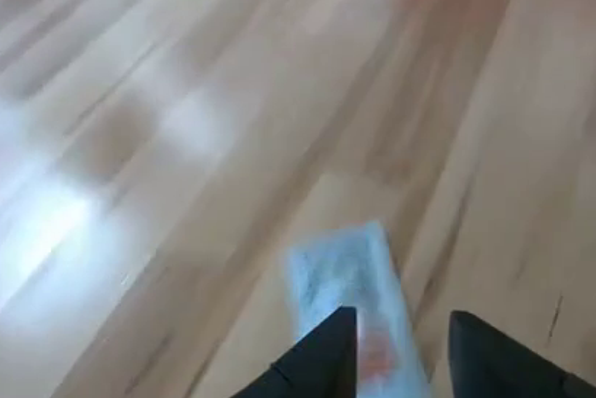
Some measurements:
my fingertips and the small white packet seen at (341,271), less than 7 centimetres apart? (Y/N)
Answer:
Y
